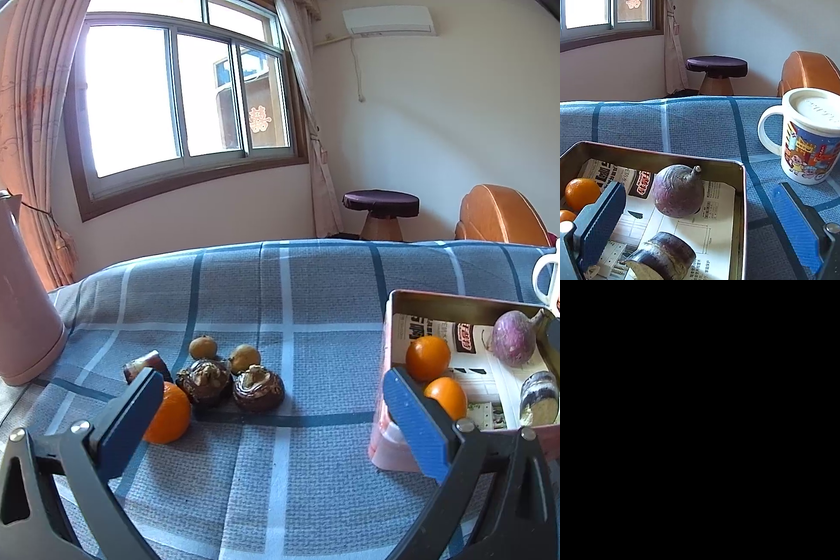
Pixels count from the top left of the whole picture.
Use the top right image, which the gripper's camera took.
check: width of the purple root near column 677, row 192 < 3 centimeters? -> no
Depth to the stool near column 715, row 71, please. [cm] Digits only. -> 184.2
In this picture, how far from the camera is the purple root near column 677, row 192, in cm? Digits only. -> 17.0
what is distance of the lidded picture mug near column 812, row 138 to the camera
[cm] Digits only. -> 19.0
